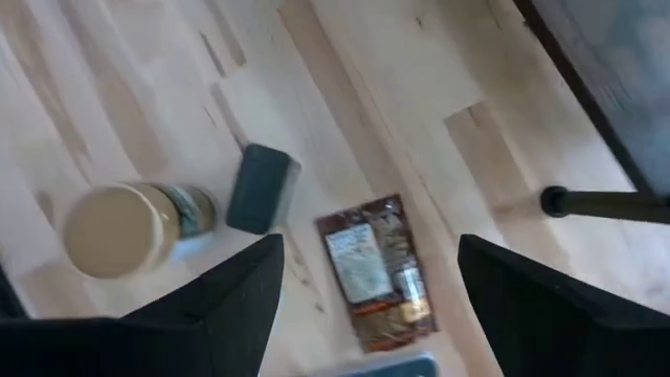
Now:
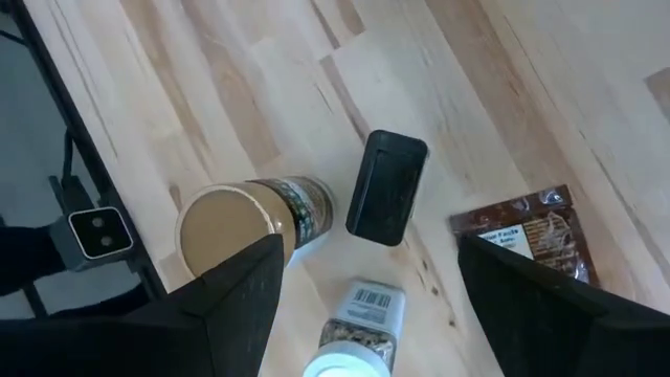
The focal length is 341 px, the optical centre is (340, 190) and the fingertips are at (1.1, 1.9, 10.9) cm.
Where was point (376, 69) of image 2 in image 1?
[258, 97]
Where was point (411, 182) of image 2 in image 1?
[279, 185]
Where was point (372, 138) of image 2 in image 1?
[249, 150]
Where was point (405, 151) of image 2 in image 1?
[276, 161]
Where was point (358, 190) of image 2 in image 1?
[237, 191]
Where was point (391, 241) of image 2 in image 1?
[261, 231]
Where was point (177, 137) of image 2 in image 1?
[51, 143]
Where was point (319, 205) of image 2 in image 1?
[202, 207]
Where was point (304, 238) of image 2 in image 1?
[187, 232]
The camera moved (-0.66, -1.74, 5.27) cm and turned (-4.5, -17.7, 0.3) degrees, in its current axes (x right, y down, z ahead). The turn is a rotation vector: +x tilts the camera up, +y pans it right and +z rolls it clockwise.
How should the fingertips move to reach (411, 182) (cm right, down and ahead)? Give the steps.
Same point in image 1: (279, 185)
Lens distortion: small
Without the rotation = (279, 185) rotated by (4.5, 17.7, -0.3) degrees = (385, 158)
Parallax in x = 385 - 411 = -26 px
Pixels from centre = 385 - 340 = 45 px
Depth = (focal length * move right - pixels from centre * move ahead) / parallax = (341 * (-0.66) - 45 * 5.27) / (-26) = (-225.06 - 237.15) / (-26) = -462.21 / (-26) = 17.8 cm
Right of the camera = (x - centre x) * depth / focal length = (411 - 340) * 17.8 / 341 = 3.7 cm
Down from the camera = (y - centre y) * depth / focal length = (182 - 190) * 17.8 / 341 = -0.4 cm
From the fingertips = (right, down, depth) - fingertips = (3.7, -0.4, 17.8) - (1.1, 1.9, 10.9) = (2.6, -2.3, 6.9) cm
Would closing now pinch that exact spot? no
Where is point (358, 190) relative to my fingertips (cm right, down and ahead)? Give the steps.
Same point in image 1: (237, 191)
Lens distortion: small
Without the rotation = (237, 191) rotated by (4.5, 17.7, -0.3) degrees = (345, 165)
Parallax in y = 165 - 190 = -25 px
Pixels from centre = 165 - 190 = -25 px
Depth = (focal length * move down - pixels from centre * move ahead) / parallax = (341 * (-1.74) - (-25) * 5.27) / (-25) = (-593.34 - (-131.75)) / (-25) = -461.59 / (-25) = 18.5 cm
Right of the camera = (x - centre x) * depth / focal length = (358 - 340) * 18.5 / 341 = 1.0 cm
Down from the camera = (y - centre y) * depth / focal length = (190 - 190) * 18.5 / 341 = 0.0 cm
From the fingertips = (right, down, depth) - fingertips = (1.0, 0.0, 18.5) - (1.1, 1.9, 10.9) = (-0.1, -1.9, 7.6) cm
Would closing now pinch that exact spot? no
